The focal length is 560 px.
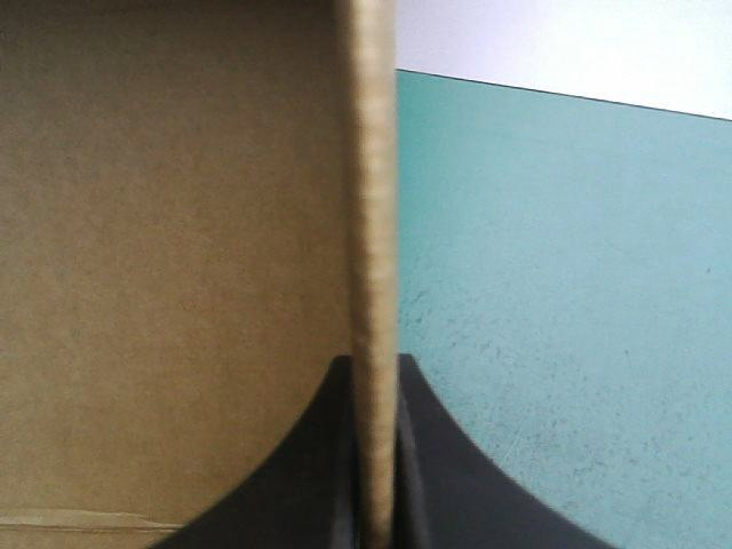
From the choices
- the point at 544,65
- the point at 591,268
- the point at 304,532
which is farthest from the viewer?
the point at 544,65

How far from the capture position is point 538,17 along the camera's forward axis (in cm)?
52.4

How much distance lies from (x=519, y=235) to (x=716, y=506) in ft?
0.693

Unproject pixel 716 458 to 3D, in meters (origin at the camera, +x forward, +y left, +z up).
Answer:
(0.353, -0.218, -0.130)

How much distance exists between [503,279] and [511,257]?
0.019 metres

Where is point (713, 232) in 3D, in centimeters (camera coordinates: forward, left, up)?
(41.7, -25.5, 1.1)

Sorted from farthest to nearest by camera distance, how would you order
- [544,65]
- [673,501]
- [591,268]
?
[544,65] → [591,268] → [673,501]

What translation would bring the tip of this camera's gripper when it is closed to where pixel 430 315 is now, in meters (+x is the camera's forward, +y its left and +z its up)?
(0.294, -0.047, -0.017)

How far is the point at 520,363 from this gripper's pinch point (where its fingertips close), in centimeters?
29.5

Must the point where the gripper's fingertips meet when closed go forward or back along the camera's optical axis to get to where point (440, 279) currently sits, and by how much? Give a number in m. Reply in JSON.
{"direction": "forward", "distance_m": 0.305}

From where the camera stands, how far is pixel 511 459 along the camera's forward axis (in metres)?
0.367

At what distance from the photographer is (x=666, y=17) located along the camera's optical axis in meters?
0.507

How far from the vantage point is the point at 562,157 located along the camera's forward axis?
462mm

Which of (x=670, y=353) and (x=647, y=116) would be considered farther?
(x=647, y=116)

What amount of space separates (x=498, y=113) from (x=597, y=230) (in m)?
0.134

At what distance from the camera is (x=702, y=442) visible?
0.358 m

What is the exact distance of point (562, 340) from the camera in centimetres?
39.7

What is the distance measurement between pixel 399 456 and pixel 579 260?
37.1cm

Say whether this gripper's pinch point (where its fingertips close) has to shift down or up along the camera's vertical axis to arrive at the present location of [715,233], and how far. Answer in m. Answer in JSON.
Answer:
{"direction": "up", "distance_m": 0.043}

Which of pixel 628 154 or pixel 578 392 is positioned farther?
pixel 628 154

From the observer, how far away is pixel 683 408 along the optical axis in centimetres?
36.8

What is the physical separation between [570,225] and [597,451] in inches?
6.42

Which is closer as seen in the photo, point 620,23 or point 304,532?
point 304,532

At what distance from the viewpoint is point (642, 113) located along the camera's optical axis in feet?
1.543

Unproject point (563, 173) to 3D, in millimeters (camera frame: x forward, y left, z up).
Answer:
(455, -159, 60)

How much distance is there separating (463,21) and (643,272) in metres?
0.283

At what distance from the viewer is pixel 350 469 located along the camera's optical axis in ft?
0.261
